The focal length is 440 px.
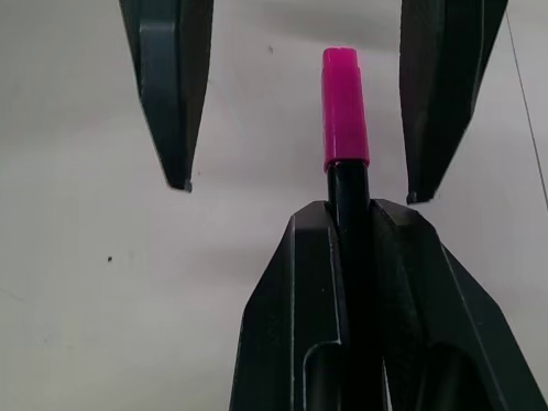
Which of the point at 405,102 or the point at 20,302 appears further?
the point at 20,302

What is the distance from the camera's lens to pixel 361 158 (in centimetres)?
9.6

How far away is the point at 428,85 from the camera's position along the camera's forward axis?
0.264 ft

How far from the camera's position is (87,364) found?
16.4cm

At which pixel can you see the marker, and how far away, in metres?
(351,244), 0.085 metres

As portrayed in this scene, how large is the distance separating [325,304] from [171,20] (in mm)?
53

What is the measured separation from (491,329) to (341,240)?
33 mm

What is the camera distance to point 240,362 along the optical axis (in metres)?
0.060

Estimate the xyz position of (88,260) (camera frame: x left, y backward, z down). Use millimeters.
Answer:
(73, -174, 22)

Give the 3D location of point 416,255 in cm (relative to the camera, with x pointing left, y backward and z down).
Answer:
(-2.2, -6.7, 0.8)

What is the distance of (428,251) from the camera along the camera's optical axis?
68 mm

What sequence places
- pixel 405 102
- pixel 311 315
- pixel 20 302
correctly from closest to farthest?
1. pixel 311 315
2. pixel 405 102
3. pixel 20 302

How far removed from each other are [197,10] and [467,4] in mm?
51

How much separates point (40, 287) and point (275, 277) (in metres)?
0.131

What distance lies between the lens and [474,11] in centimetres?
7.3

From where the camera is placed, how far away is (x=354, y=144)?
98mm

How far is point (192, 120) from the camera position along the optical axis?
8.2cm

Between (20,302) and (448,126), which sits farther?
(20,302)
